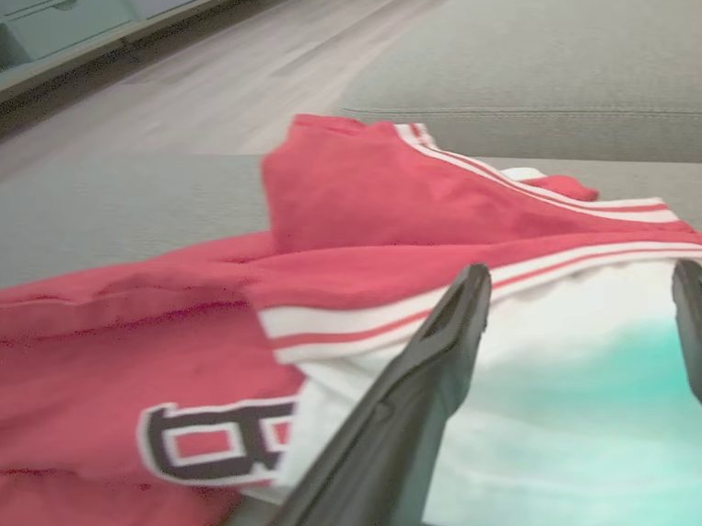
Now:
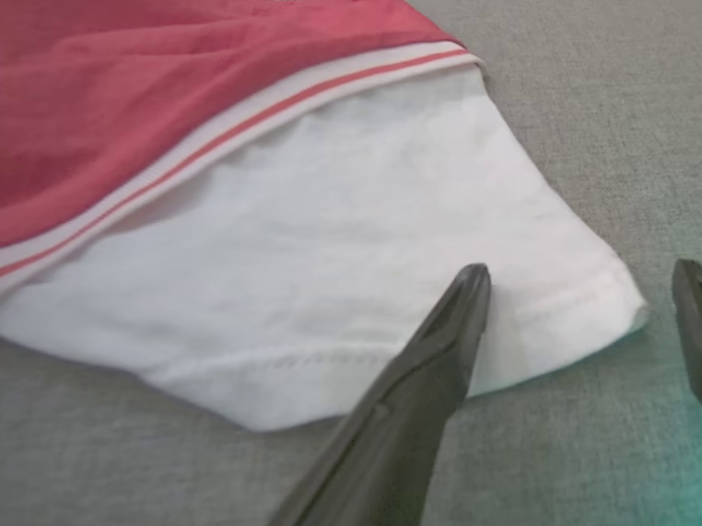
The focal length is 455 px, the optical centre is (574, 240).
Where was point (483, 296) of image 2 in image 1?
on the gripper
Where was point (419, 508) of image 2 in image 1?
on the gripper
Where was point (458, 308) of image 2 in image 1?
on the gripper
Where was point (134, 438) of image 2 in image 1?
out of view
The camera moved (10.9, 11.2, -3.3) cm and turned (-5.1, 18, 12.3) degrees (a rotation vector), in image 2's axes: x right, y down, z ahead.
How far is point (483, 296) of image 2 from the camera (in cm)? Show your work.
In image 1: it moves with the camera, so can't triangulate
Depth ≈ 9.7 cm
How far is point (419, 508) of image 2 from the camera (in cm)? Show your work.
In image 1: it moves with the camera, so can't triangulate
Depth ≈ 7.0 cm
